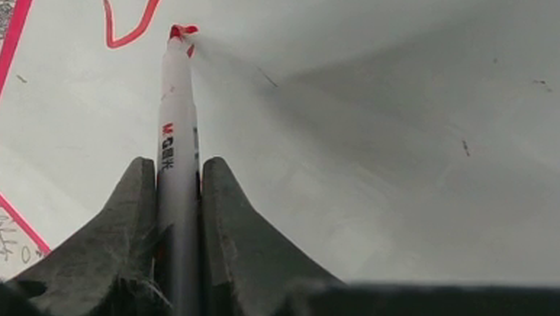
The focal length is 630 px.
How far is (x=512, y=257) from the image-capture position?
17.4 cm

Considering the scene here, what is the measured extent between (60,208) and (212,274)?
22.0 centimetres

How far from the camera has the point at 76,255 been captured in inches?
3.35

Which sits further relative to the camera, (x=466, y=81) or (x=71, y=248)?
(x=466, y=81)

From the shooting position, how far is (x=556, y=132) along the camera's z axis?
0.480ft

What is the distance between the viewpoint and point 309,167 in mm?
192

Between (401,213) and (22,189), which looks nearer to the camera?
(401,213)

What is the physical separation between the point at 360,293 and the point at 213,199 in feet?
0.26

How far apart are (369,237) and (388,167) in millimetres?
29

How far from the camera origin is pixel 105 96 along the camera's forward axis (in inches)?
8.62

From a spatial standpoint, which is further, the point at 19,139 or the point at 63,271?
the point at 19,139

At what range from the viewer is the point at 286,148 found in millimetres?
192

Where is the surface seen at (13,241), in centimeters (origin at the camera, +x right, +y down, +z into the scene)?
(-14.9, 4.7, 33.9)

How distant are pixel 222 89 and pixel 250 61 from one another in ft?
0.05

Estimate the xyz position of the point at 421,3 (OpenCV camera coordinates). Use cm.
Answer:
(3.1, -3.5, 14.3)

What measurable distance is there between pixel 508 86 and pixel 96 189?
0.563ft

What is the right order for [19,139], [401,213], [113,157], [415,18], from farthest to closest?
[19,139] > [113,157] > [401,213] > [415,18]

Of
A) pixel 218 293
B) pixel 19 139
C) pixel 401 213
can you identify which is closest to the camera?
pixel 218 293

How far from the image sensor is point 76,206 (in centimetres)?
27.5

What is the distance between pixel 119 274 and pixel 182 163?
0.06 meters

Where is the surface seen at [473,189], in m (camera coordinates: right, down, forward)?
(0.047, 0.007, 0.167)

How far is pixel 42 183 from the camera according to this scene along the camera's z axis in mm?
278

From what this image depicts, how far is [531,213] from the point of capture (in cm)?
16.3
